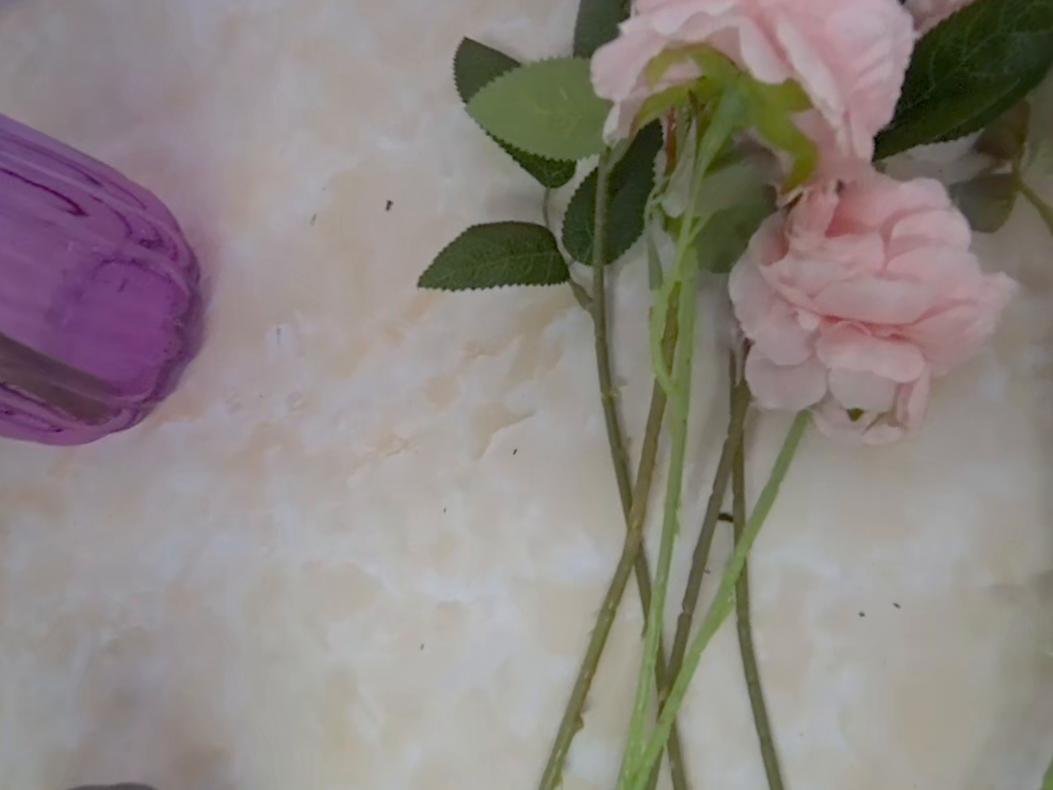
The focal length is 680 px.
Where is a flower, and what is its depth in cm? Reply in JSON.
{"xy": [867, 300], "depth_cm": 16.8}
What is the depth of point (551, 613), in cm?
23.1
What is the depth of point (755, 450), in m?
0.225
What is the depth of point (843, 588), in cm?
21.2
